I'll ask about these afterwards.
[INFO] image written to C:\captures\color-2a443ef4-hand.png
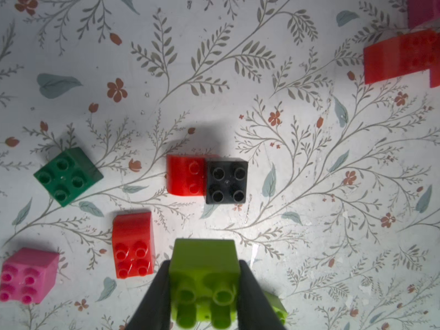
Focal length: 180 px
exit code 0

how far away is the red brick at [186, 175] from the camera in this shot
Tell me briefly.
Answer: About 15.1 cm from the camera.
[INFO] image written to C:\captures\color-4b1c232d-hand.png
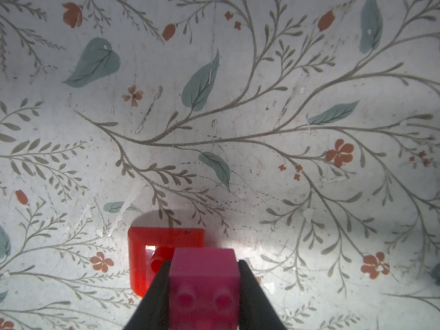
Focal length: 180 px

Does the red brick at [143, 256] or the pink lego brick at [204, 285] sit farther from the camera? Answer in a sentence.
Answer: The more distant is the red brick.
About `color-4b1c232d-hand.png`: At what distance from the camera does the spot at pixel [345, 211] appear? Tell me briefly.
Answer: About 12.3 cm from the camera.
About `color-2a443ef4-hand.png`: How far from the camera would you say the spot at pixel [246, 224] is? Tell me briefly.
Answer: Approximately 19.3 cm.
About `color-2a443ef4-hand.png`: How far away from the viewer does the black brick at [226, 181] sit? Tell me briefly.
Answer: Around 14.0 cm.
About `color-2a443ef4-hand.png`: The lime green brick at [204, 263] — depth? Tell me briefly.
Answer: Approximately 8.4 cm.
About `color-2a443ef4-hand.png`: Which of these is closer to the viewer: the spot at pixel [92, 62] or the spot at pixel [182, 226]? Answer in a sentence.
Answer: The spot at pixel [92, 62] is nearer the lens.
